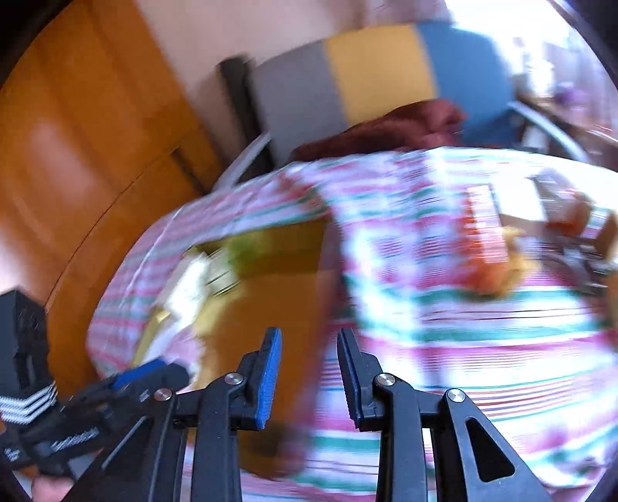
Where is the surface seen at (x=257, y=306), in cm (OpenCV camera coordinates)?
(-6.6, 4.6, 29.9)

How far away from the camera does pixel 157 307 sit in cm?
30.0

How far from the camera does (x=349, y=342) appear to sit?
3.92 inches

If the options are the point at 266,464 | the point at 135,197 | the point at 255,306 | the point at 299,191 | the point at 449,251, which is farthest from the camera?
the point at 135,197

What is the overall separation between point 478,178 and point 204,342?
496 mm

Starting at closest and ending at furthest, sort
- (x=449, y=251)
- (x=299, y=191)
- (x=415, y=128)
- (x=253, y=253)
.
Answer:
(x=449, y=251) < (x=253, y=253) < (x=299, y=191) < (x=415, y=128)

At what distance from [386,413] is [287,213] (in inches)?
14.88

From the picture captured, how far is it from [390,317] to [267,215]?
0.299m

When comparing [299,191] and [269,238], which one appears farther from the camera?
[299,191]

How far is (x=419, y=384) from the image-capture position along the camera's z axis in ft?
0.559

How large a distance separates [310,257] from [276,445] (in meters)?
0.233

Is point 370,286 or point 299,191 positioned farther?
point 299,191

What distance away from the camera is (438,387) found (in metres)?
0.164

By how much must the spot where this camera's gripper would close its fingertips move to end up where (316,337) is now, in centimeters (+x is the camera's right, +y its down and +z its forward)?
(0.8, 3.3, 11.3)

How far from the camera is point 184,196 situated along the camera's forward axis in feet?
3.563

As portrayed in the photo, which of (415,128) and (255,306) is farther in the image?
(415,128)

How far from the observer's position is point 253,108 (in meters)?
0.920

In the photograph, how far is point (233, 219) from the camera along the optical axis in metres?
0.471

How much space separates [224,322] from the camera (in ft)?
0.991

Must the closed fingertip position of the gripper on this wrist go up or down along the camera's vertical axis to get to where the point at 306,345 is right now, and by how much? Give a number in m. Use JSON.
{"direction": "down", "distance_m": 0.041}

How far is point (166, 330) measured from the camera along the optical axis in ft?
0.930

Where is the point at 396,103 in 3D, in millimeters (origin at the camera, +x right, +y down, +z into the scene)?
(338, -640, 699)

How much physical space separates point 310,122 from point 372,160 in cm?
61.0

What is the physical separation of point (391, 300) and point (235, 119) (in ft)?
3.861

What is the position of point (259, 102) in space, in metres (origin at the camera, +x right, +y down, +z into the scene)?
(-0.217, -0.749, 0.849)

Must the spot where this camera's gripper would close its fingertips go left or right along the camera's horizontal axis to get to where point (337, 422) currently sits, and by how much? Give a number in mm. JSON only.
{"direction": "right", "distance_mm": 24}

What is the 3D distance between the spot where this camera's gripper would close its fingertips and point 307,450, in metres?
0.131
